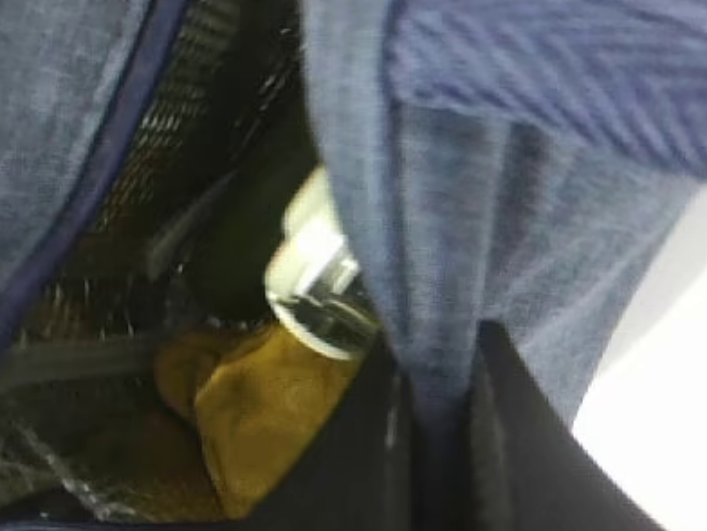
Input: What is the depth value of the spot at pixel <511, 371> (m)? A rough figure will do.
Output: 0.10
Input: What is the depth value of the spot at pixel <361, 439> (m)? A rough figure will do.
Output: 0.09
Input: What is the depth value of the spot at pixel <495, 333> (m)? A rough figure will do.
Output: 0.11
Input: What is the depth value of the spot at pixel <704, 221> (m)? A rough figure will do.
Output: 0.28
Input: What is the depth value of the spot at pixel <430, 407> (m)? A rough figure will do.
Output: 0.10
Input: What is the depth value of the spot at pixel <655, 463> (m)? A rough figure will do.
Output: 0.29
